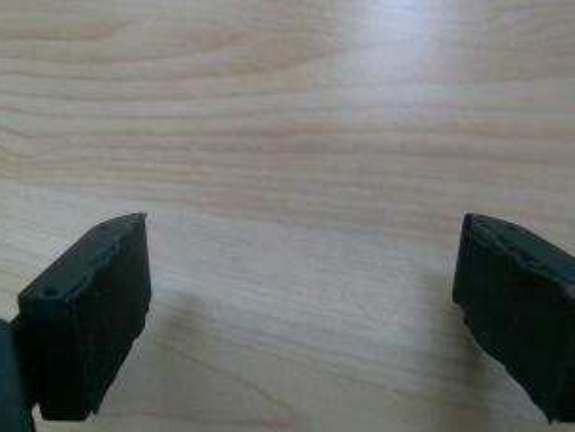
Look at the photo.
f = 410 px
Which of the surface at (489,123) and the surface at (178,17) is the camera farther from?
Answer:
the surface at (178,17)
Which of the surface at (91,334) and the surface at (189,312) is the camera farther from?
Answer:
the surface at (189,312)
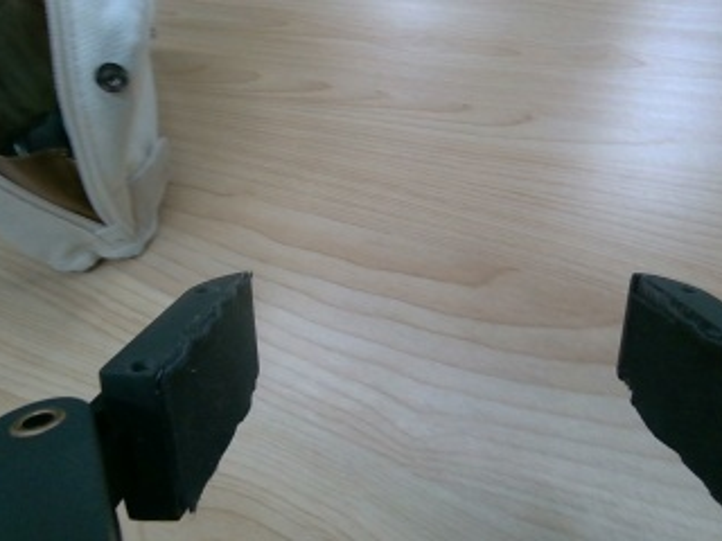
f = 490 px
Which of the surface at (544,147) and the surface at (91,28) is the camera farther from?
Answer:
the surface at (544,147)
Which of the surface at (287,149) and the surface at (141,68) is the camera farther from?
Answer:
the surface at (287,149)
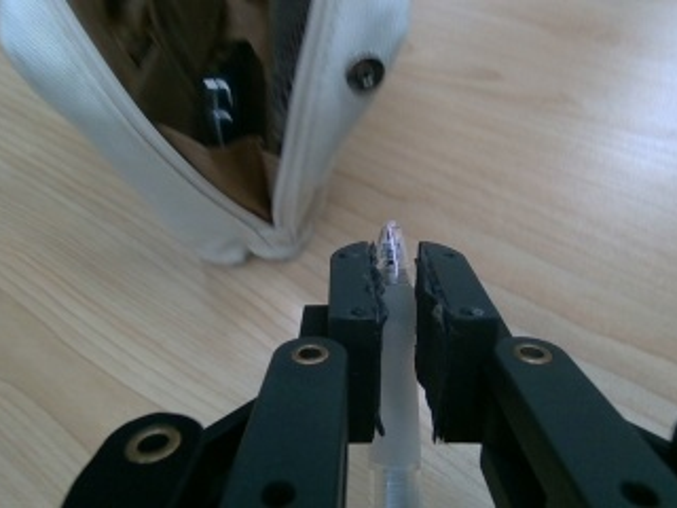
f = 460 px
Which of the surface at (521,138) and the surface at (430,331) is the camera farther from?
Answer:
the surface at (521,138)
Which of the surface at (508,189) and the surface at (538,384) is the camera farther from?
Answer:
the surface at (508,189)
